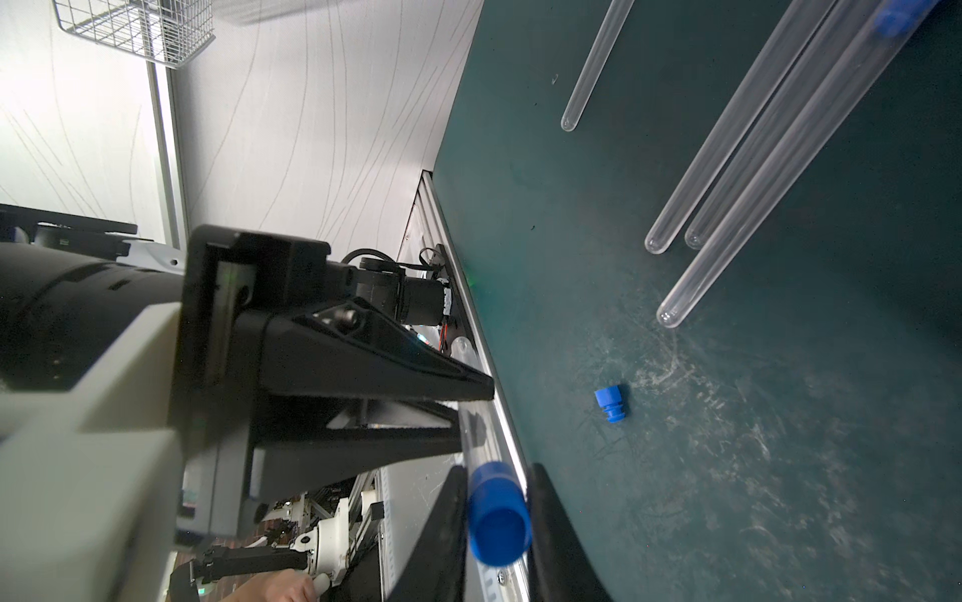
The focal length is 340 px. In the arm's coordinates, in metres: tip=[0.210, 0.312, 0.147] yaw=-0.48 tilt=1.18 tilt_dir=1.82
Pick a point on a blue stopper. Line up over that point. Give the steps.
Blue stopper: pixel (496, 512)
Where the gripper would land: (738, 453)
Offset right in the picture ≈ 0.018 m, ignoring height (the point only appears left of the landing spot because of the viewpoint)
Offset up in the picture ≈ -0.002 m
Picture right, in the arm's axes = (cos(yaw), sin(yaw)) = (cos(-0.48), sin(-0.48)) = (0.887, -0.462)
Picture up, in the arm's axes = (-sin(yaw), cos(yaw)) = (0.462, 0.887)
Move = offset right × picture right + offset up × picture up = 0.018 × (0.887, -0.462) + (-0.002) × (0.462, 0.887) = (0.015, -0.010) m
Goal = tip + move = (0.210, 0.312) + (0.015, -0.010) = (0.225, 0.302) m
Length of the move = √(0.015² + (-0.010)²) = 0.018 m
Lined up before the move (within 0.02 m)? 0.018 < 0.02, so yes
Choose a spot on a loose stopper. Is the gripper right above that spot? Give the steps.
Loose stopper: pixel (611, 402)
Where the gripper would land: (738, 453)
Offset right in the picture ≈ -0.063 m
Offset up in the picture ≈ 0.022 m
Picture right, in the arm's axes = (cos(yaw), sin(yaw)) = (cos(-0.48), sin(-0.48)) = (0.887, -0.462)
Picture up, in the arm's axes = (-sin(yaw), cos(yaw)) = (0.462, 0.887)
Move = offset right × picture right + offset up × picture up = -0.063 × (0.887, -0.462) + 0.022 × (0.462, 0.887) = (-0.046, 0.049) m
Goal = tip + move = (0.210, 0.312) + (-0.046, 0.049) = (0.164, 0.361) m
Length of the move = √((-0.046)² + 0.049²) = 0.067 m
Lined up (within 0.02 m)? 0.067 ≥ 0.02, so no
